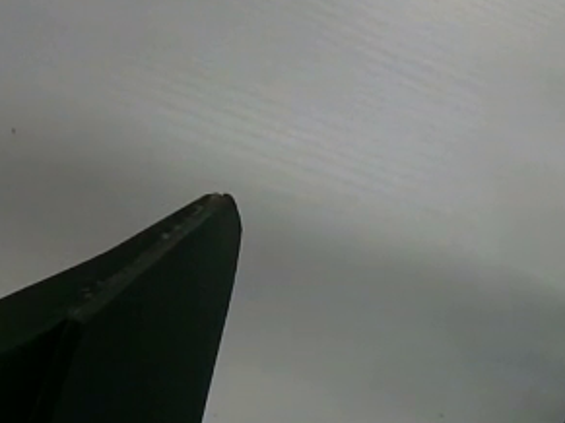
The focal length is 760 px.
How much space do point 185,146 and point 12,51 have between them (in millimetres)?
74

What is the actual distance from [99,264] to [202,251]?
2.4 centimetres

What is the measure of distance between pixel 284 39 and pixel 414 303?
14.4 centimetres

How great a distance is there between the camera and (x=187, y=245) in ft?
0.417

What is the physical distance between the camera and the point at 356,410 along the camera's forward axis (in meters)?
0.394

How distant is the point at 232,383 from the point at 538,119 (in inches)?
7.48

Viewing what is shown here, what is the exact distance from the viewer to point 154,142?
32.3 centimetres

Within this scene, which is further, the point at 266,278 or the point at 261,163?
the point at 266,278

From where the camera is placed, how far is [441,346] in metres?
0.380

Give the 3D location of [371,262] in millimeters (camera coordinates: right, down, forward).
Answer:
(42, 24, 355)

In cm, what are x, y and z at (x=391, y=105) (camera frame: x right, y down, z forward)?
(4.6, -4.5, 32.0)

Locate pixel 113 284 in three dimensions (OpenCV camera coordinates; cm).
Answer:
(-2.1, 0.9, 10.5)

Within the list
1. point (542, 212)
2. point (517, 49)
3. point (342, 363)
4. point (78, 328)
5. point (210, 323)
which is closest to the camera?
point (78, 328)

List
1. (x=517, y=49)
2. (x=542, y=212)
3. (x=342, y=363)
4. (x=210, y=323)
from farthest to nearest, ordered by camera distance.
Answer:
(x=342, y=363)
(x=542, y=212)
(x=517, y=49)
(x=210, y=323)

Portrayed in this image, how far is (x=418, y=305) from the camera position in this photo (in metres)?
0.368

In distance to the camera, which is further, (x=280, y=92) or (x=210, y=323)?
(x=280, y=92)

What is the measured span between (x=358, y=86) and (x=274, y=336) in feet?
0.418

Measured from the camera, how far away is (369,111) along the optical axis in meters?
0.321

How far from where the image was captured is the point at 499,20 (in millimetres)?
305

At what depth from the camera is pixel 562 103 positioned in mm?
323

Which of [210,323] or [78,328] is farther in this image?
[210,323]

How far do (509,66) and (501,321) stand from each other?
5.23 inches

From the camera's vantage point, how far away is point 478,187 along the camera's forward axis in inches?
13.41
